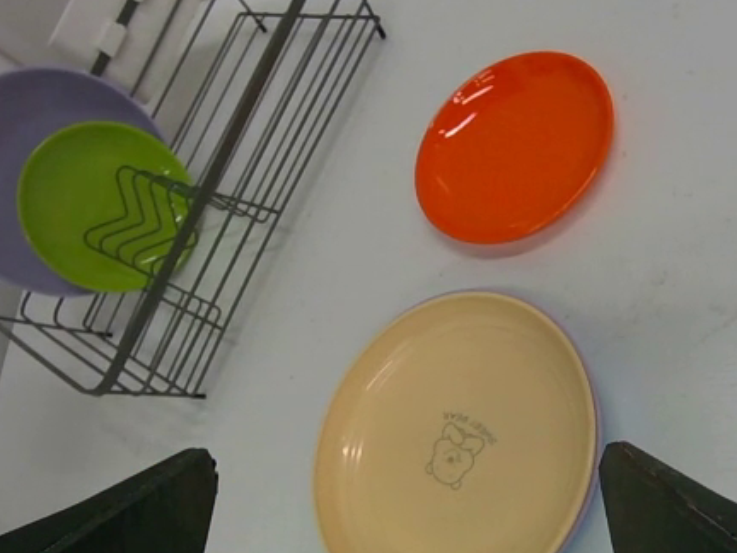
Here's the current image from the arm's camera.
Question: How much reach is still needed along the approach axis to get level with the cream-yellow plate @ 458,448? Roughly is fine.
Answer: Approximately 6 in.

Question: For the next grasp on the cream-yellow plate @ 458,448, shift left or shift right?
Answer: Right!

